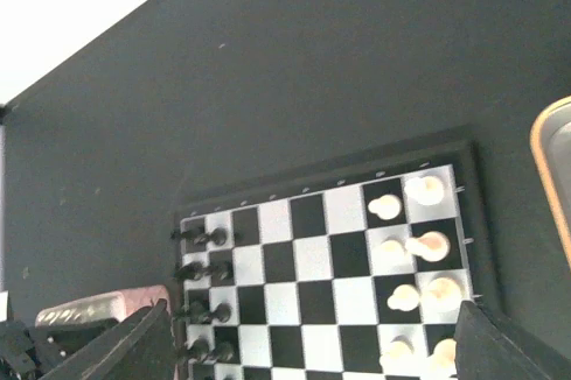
Tell me the gap between the fingertips and the small black pawn at (x=197, y=353). Round it. -> 13in.
if the hand moves 4in straight ahead, does it still fall short of the board at (x=312, y=324) -> Yep.
